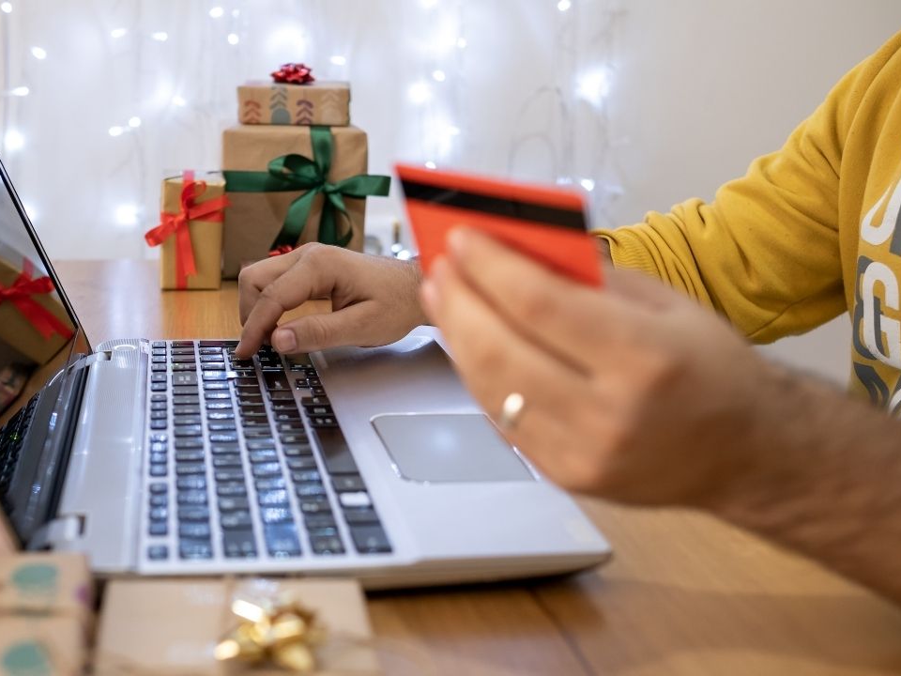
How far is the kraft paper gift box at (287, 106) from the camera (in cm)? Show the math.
Edges: (237, 102), (350, 104)
True size ≈ 14.7 cm
Size in pixels = √((350 - 237)² + (104 - 102)²) = 113 px
Focal length ≈ 980 px
Distance = focal length · true size / size in pixels = 980 · 14.7 / 113 = 127.5 cm
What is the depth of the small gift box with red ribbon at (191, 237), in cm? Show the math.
Edges: (191, 170), (179, 290)
True size ≈ 14.6 cm
Size in pixels = √((191 - 179)² + (290 - 170)²) = 121 px
Distance = focal length · true size / size in pixels = 980 · 14.6 / 121 = 118.2 cm
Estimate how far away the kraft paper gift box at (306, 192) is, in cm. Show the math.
Edges: (224, 186), (390, 186)
True size ≈ 21.0 cm
Size in pixels = 390 - 224 = 166 px
Distance = focal length · true size / size in pixels = 980 · 21.0 / 166 = 124.0 cm
